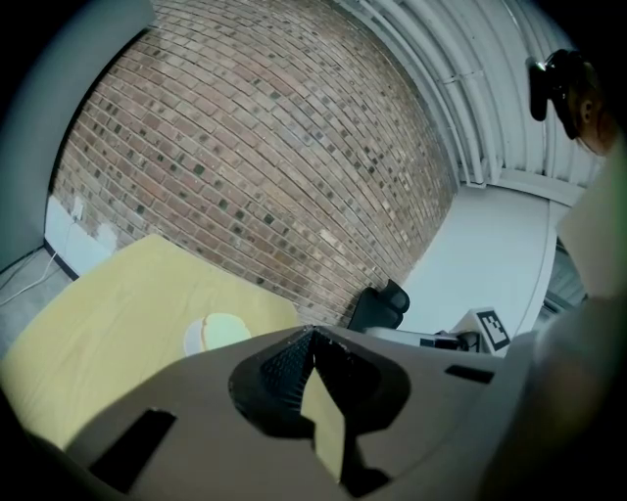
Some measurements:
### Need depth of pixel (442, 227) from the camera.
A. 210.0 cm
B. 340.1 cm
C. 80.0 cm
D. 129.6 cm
D. 129.6 cm

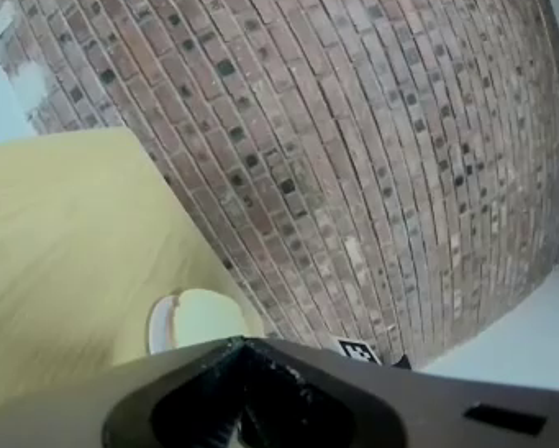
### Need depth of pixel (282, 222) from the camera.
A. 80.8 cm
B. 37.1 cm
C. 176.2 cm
A. 80.8 cm

